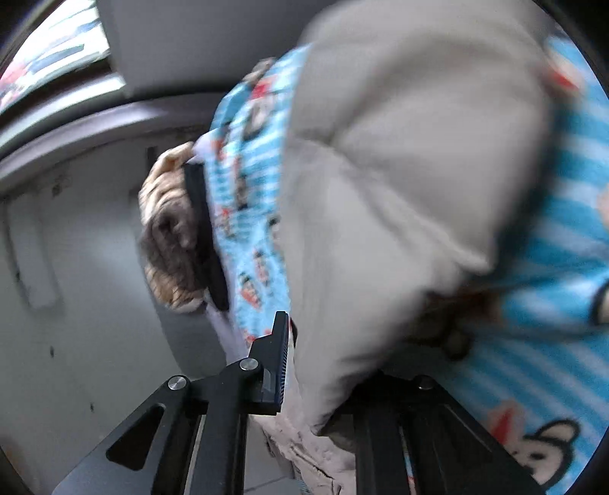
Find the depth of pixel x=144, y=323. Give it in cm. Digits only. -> 146.0
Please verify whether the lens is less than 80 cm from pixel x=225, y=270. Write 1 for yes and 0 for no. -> 1
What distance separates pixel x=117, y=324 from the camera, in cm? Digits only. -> 136.0
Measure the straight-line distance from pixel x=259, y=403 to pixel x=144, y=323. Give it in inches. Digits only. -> 73.6
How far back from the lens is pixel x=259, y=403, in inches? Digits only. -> 2.6
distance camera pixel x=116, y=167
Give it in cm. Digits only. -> 120.1
